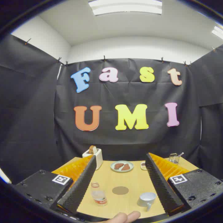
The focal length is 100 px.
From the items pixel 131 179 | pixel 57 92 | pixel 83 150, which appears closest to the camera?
pixel 131 179

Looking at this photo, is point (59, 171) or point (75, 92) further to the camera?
point (75, 92)

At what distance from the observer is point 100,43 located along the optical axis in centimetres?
130.4

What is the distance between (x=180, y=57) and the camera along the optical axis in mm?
1115

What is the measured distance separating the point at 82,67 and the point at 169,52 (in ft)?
4.438

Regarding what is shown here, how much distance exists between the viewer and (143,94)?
1.069 meters

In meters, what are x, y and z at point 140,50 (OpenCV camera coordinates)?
(0.403, -1.042, 1.199)

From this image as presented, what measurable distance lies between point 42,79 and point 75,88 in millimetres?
450

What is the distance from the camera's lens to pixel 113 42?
50.51 inches

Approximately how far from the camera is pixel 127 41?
1258 millimetres

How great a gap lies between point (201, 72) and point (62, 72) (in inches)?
75.35

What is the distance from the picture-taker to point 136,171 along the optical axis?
2.066ft

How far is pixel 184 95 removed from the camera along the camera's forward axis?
99.6 cm

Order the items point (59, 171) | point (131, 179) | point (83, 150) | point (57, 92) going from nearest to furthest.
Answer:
1. point (59, 171)
2. point (131, 179)
3. point (83, 150)
4. point (57, 92)

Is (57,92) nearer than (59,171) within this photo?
No

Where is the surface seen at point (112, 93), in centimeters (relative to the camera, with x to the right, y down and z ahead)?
(0.3, -23.0, 110.7)

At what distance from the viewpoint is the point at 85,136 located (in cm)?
103.4

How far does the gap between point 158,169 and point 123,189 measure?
1.833 ft

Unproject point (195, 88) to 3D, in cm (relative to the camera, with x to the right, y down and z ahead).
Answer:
(111.4, -38.5, 99.4)

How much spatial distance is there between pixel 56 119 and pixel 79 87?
521mm

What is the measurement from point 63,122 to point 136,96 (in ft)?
2.937

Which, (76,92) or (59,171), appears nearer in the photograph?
(59,171)

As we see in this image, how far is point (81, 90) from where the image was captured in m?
1.154
